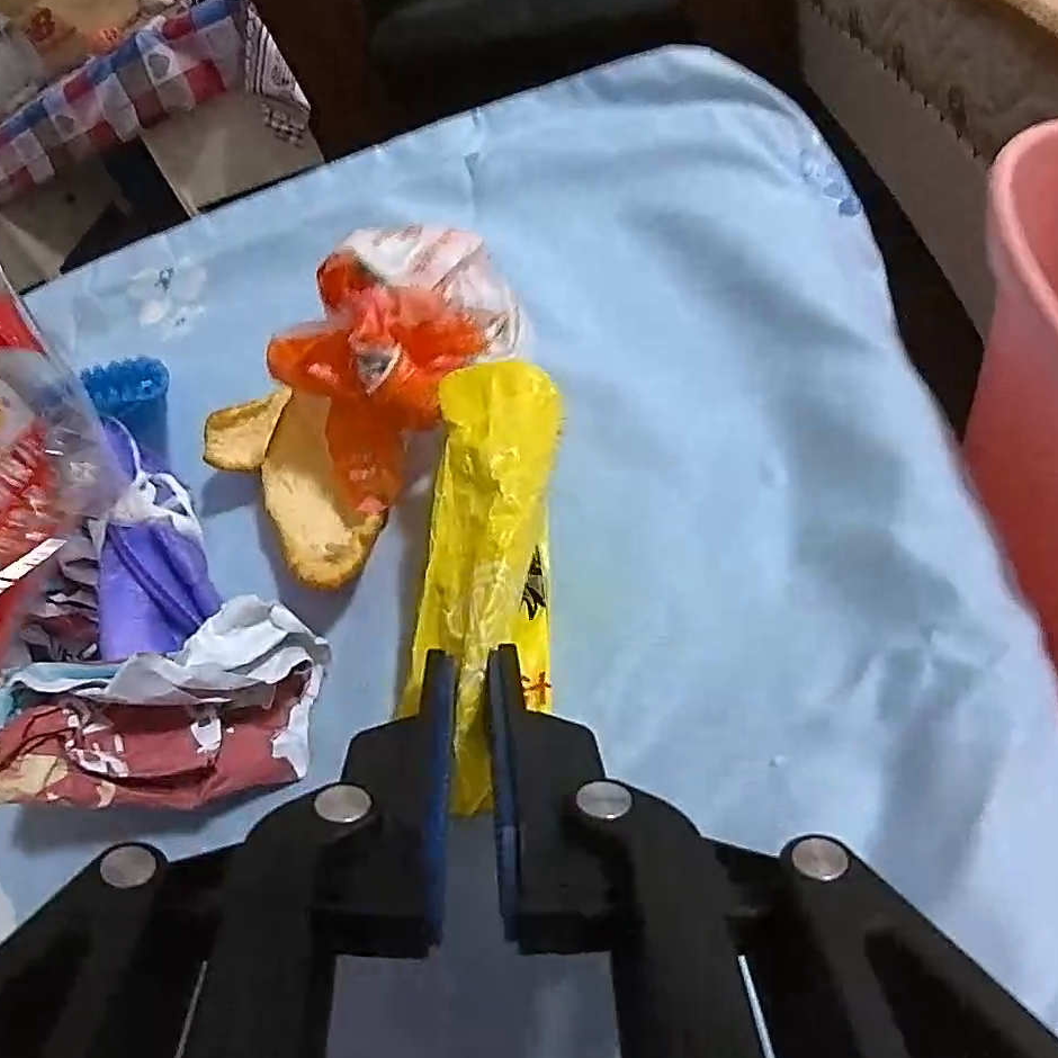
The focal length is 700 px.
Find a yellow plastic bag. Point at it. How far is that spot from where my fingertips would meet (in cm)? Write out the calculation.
Where the fingertips would meet: at (479, 688), depth ≈ 12.9 cm
Yellow plastic bag: at (491, 499), depth ≈ 13.2 cm
Ahead = object depth - fingertip depth = 13.2 - 12.9 = 0.3 cm
Right of the fingertips ≈ 0.2 cm
Down from the fingertips ≈ -3.6 cm
Straight-line distance = sqrt(ahead^2 + right^2 + down^2) = sqrt(0.3^2 + 0.2^2 + (-3.6)^2) = 3.6 cm
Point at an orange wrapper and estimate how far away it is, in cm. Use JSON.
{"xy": [384, 364], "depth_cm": 15.1}
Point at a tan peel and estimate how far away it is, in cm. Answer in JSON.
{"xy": [311, 510], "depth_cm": 17.4}
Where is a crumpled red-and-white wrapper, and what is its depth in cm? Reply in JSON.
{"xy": [131, 735], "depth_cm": 12.6}
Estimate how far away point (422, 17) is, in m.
0.995
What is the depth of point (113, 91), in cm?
111.0
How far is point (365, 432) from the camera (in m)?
0.169
